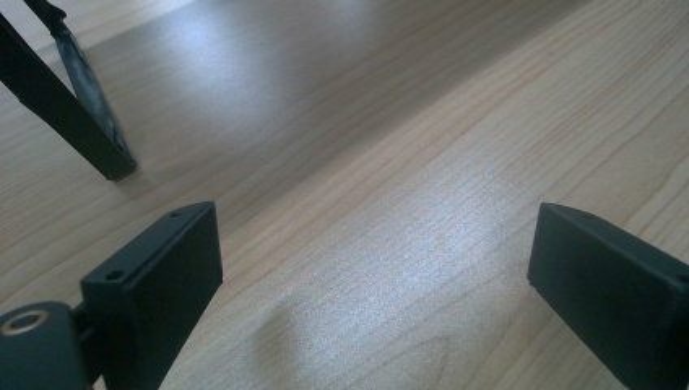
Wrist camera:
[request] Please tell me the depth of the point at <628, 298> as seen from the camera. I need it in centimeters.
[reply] 6.3cm
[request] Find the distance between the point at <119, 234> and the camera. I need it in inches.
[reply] 5.7in
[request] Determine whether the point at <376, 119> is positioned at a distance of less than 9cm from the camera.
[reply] no
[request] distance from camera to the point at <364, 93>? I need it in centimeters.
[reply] 17.8cm
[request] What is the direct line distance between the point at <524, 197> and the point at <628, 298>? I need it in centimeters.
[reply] 7.1cm
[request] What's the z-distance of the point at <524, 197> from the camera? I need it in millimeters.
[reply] 129mm
